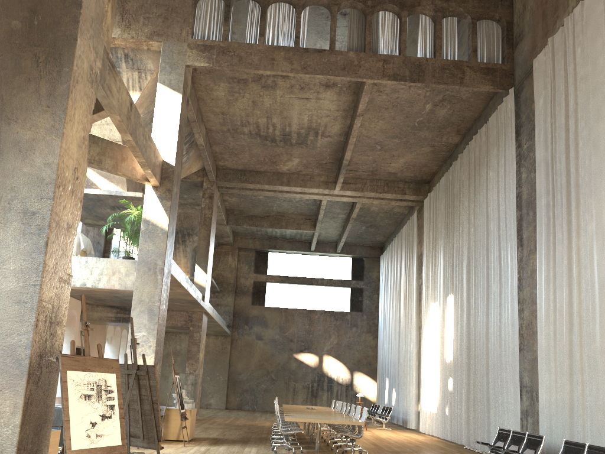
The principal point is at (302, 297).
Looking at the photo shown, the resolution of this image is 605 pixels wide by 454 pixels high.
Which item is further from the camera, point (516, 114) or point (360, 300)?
point (360, 300)

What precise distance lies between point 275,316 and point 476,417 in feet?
53.8

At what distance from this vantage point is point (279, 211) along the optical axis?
24.1m

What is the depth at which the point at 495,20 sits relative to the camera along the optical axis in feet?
43.3

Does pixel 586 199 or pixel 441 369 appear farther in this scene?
pixel 441 369

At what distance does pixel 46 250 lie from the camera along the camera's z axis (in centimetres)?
458

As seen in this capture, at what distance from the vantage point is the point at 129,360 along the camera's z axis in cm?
1117

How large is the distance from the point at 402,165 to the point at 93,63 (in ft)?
47.7

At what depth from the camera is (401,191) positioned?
19.8 m

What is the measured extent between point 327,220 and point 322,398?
9.53m

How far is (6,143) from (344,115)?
12.0 metres

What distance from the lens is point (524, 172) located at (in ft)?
38.7

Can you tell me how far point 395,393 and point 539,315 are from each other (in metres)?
13.0

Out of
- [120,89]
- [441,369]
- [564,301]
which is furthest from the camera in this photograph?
[441,369]

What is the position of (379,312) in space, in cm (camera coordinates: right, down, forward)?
(412, 82, 2795)

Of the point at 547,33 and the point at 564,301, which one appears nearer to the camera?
the point at 564,301

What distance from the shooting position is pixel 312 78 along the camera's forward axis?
13.6 metres

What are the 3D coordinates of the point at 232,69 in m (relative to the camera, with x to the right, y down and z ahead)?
(-1.68, -5.47, 12.47)

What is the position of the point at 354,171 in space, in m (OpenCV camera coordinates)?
(1.91, -4.67, 19.22)

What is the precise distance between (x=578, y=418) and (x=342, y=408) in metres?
7.08

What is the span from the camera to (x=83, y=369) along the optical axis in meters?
4.59

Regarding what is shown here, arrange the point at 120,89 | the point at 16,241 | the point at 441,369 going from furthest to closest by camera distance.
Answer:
the point at 441,369, the point at 120,89, the point at 16,241

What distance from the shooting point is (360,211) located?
2355 centimetres
